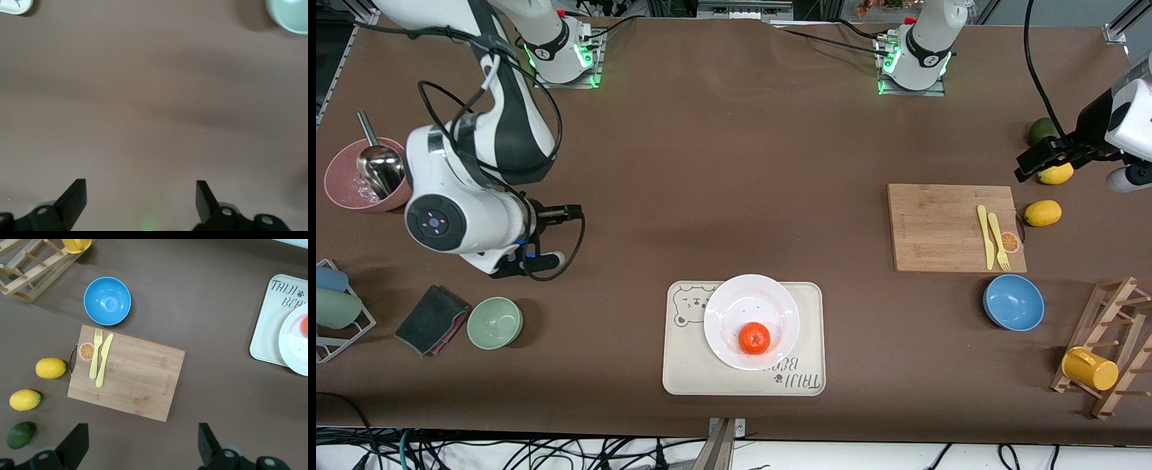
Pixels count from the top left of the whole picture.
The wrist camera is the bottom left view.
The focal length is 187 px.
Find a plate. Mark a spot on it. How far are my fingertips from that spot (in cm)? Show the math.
Where the fingertips would meet: pixel (143, 426), depth ≈ 16.4 cm
Plate: pixel (293, 347), depth ≈ 58.3 cm
Ahead = object depth - fingertip depth = 58.3 - 16.4 = 41.9 cm
Right of the fingertips ≈ 44.7 cm
Down from the fingertips ≈ -9.1 cm
Total distance = √(ahead² + right² + down²) = √(41.9² + 44.7² + (-9.1)²) = 61.9 cm
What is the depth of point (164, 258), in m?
0.564
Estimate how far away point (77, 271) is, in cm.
57.0
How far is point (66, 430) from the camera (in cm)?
61.8
